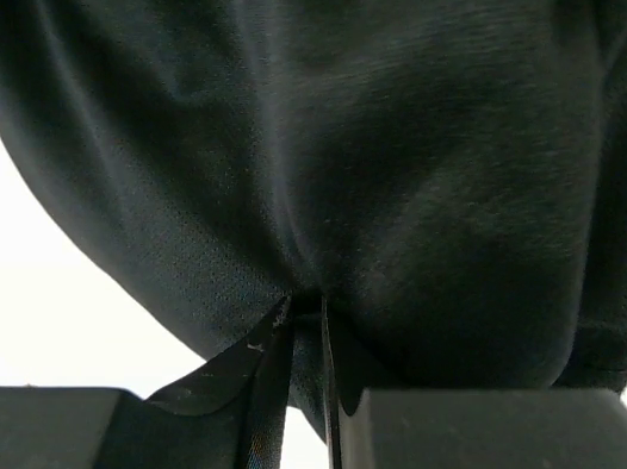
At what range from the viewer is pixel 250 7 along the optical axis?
0.405 feet

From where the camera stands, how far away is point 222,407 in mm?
66

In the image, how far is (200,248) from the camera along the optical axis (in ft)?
0.51

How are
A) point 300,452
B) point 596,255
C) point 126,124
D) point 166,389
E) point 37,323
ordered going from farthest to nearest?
point 37,323 → point 300,452 → point 126,124 → point 596,255 → point 166,389

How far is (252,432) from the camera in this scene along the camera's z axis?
0.07 metres

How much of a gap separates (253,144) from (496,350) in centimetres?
8.8

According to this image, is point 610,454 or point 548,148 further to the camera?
point 548,148

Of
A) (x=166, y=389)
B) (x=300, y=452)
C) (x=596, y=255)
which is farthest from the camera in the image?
(x=300, y=452)

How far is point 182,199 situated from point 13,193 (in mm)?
277

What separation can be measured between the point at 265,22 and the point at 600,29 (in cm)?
7.5

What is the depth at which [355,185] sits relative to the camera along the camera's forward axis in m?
0.11

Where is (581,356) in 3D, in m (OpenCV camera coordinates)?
(0.067, 0.030, 0.113)

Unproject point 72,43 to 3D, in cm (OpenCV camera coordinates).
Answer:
(-8.1, -6.4, 15.9)

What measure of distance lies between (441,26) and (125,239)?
134 millimetres

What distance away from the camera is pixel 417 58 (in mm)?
96

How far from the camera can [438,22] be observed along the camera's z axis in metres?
0.09

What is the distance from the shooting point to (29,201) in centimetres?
34.4

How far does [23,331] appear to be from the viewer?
19.37 inches

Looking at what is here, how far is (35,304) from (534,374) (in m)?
0.45

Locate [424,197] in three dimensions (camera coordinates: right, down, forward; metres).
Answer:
(0.026, -0.009, 0.107)

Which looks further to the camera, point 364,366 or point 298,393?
point 298,393

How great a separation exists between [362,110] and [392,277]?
4.1 centimetres

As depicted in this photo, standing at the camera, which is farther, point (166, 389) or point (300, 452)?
point (300, 452)
